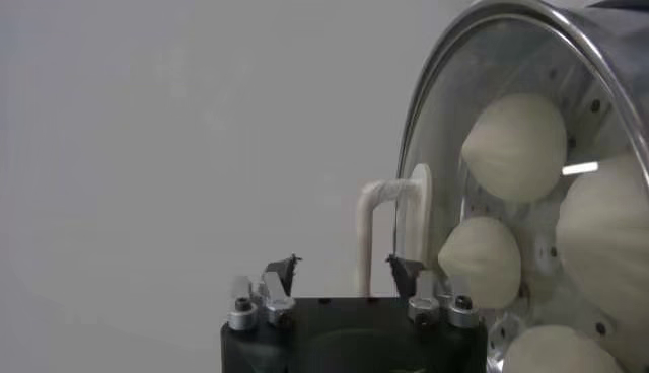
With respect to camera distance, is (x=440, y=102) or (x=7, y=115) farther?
(x=7, y=115)

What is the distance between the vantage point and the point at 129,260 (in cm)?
53.3

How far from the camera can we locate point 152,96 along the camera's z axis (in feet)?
1.90

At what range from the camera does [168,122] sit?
0.57 meters

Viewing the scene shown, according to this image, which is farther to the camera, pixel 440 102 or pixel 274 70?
pixel 274 70

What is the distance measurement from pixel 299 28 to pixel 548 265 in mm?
571

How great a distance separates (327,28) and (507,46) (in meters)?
0.46

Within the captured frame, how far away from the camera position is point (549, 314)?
244 mm

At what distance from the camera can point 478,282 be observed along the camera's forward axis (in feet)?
0.86

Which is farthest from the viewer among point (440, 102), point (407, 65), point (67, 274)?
point (407, 65)

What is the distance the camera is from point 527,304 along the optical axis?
0.855 ft

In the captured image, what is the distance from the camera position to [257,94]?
23.63 inches

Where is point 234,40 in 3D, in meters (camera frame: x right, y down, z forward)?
(-0.171, -0.276, 0.619)

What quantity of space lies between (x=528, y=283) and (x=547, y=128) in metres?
0.12

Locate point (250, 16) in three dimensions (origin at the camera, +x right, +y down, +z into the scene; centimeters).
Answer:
(-14.3, -32.6, 63.2)

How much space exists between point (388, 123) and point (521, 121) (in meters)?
0.38

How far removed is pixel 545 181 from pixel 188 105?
0.55 m

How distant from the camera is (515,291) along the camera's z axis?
0.26 meters

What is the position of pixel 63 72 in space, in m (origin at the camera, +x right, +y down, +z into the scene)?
(-0.448, -0.197, 0.563)

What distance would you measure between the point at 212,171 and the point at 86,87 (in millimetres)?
260

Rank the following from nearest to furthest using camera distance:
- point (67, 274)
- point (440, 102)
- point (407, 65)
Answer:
point (440, 102), point (67, 274), point (407, 65)

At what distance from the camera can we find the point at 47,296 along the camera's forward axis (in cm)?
51.2

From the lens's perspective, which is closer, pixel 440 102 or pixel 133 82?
pixel 440 102
